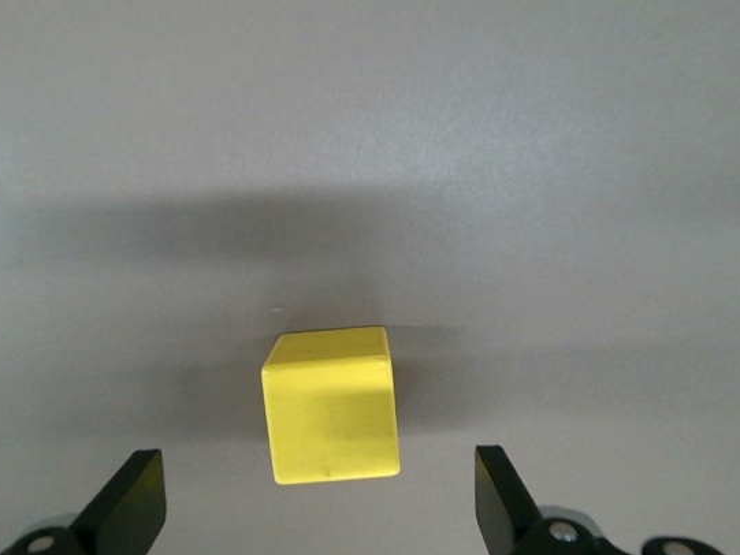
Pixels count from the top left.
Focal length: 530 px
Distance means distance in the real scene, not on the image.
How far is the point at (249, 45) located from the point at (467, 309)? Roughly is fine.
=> I'd say 15 centimetres.
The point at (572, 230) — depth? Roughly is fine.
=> Roughly 24 centimetres from the viewpoint.
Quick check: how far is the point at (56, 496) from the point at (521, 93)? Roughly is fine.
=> Straight line: 30 centimetres.
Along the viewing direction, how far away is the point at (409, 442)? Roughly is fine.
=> That's 26 centimetres.
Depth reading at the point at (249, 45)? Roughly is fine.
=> The depth is 23 centimetres.
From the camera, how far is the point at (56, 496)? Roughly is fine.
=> The depth is 26 centimetres.
